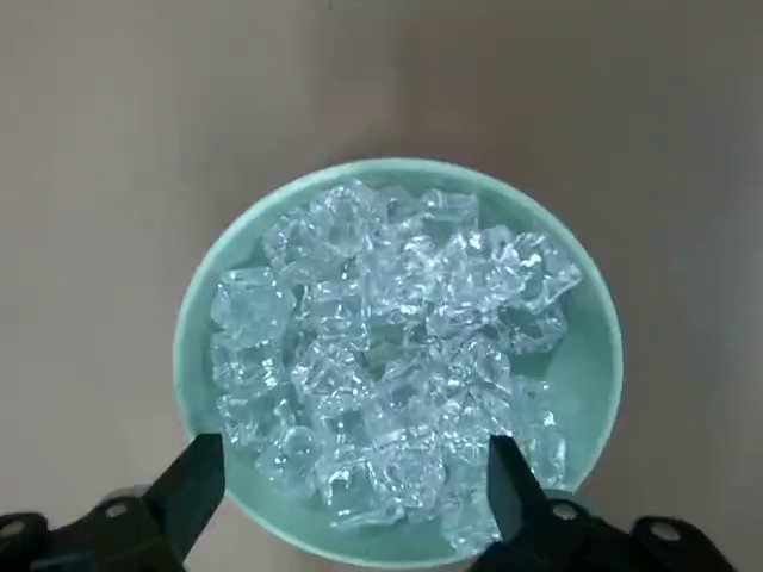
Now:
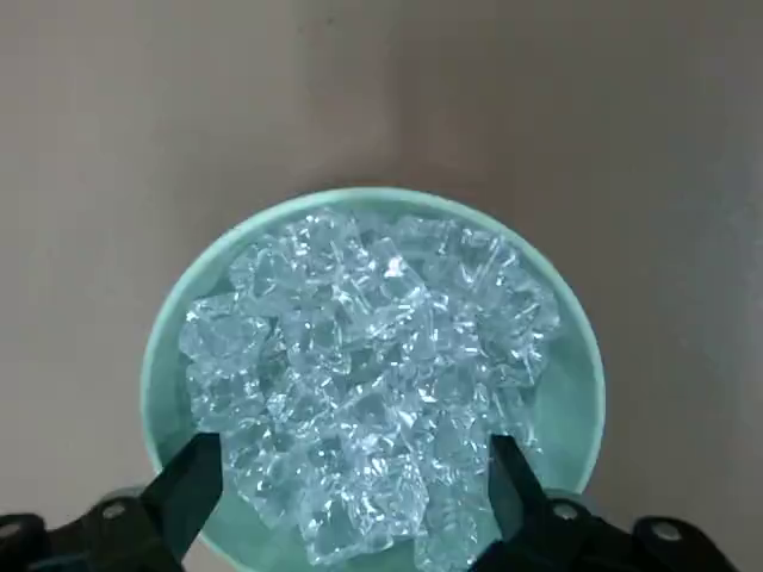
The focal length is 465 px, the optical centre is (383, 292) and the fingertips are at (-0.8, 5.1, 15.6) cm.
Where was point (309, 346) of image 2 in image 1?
[334, 317]
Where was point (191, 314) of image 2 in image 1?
[222, 284]
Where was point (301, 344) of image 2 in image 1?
[326, 317]
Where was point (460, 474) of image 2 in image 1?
[482, 448]
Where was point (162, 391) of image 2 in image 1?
[196, 359]
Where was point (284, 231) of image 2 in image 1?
[311, 201]
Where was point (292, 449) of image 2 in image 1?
[313, 420]
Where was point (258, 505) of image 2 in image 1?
[273, 477]
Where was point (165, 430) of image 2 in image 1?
[196, 399]
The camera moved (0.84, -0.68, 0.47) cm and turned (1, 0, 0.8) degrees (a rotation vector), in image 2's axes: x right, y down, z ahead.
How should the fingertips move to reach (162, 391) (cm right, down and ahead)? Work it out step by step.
Same point in image 1: (196, 359)
Lens distortion: small
With the camera's turn undone = (196, 359) rotated by (-1, 0, -0.8) degrees = (197, 370)
Shift in x = 197 − 162 = 35 px
Pixels from centre = 197 − 383 = -186 px
Depth = (focal length × move right − pixels from centre × move ahead) / shift = (465 × 0.84 − (-186) × 0.47) / 35 = (390.6 − (-87.42)) / 35 = 478.02 / 35 = 13.7 cm
Right of the camera = (x − centre x) × depth / focal length = (162 − 383) × 13.7 / 465 = -6.5 cm
Down from the camera = (y − centre y) × depth / focal length = (391 − 292) × 13.7 / 465 = 2.9 cm
From the fingertips = (right, down, depth) − fingertips = (-6.5, 2.9, 13.7) − (-0.8, 5.1, 15.6) = (-5.7, -2.2, -1.9) cm
Between the fingers? no
